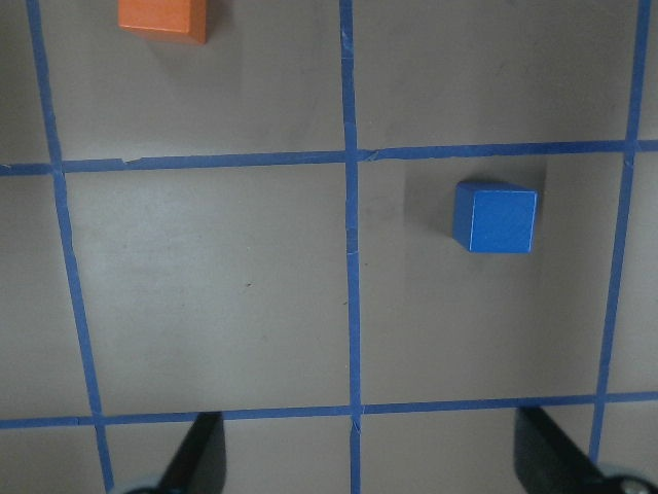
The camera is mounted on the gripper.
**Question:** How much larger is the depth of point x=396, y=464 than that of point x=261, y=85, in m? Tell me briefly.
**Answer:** About 0.089 m.

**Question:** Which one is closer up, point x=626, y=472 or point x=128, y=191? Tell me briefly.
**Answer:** Point x=128, y=191 is closest.

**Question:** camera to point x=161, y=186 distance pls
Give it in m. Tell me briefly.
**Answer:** Its depth is about 0.402 m.

